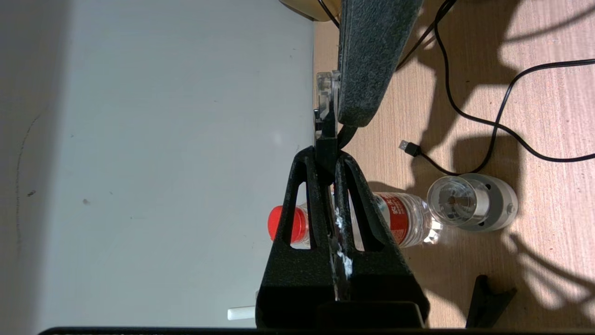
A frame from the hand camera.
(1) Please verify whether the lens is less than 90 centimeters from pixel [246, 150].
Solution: yep
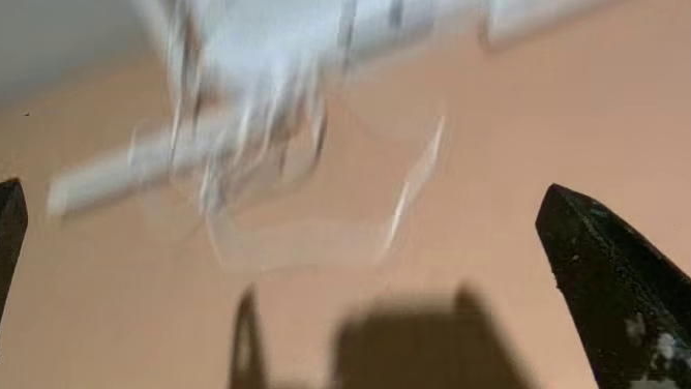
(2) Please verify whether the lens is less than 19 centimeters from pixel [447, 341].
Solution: nope
